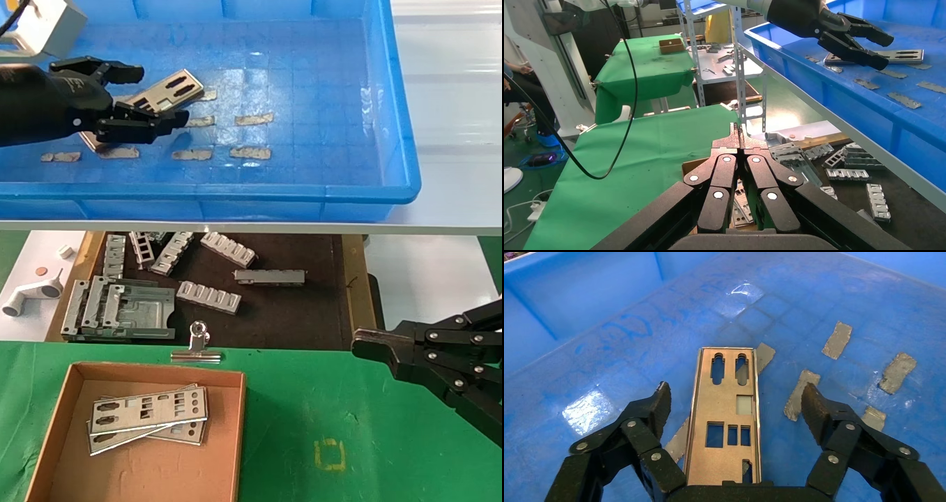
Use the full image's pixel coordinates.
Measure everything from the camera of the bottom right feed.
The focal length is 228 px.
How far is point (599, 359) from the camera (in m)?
0.201
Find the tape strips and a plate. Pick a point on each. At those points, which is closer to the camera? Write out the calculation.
Tape strips: pixel (837, 339), depth ~ 20.3 cm
Plate: pixel (726, 418), depth ~ 15.8 cm
Comparison: 15.8 < 20.3
Closer: plate
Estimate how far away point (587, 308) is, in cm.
21.4
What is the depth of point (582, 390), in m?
0.184
